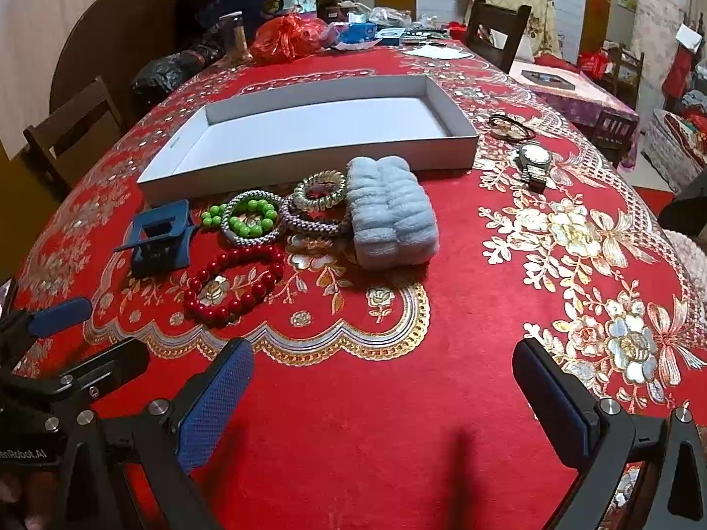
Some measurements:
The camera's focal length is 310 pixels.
Set the gripper width for the pale blue fluffy scrunchie: how wide is it? Measure in mm. 47 mm or so.
Out of the shallow white cardboard tray and the pale blue fluffy scrunchie, which one is the farther away? That would be the shallow white cardboard tray.
Let me know the depth of the bottle @ column 328, row 11. Measure in mm. It's roughly 791 mm from the lens.
How far is the wristwatch @ column 535, row 159 away from the shallow white cardboard tray @ column 281, row 134? Measure in mm. The distance is about 282 mm.
